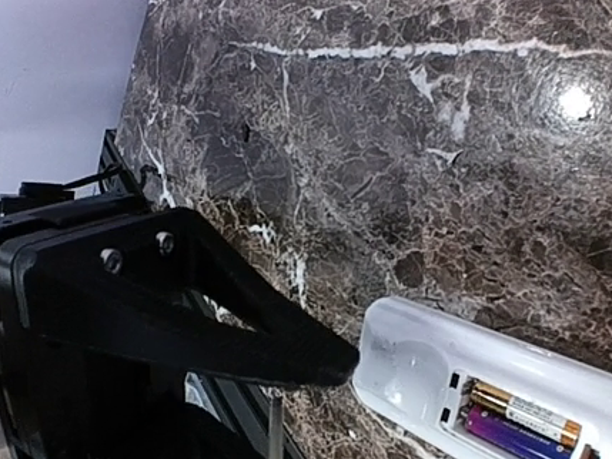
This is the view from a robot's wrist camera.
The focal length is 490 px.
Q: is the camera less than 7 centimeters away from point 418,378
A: no
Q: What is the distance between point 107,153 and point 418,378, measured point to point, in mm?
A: about 573 millimeters
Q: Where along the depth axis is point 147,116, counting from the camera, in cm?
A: about 49.4 centimeters
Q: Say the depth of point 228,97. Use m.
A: about 0.348 meters
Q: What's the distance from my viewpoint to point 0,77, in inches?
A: about 20.3 inches
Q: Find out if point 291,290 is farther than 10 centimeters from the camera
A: yes
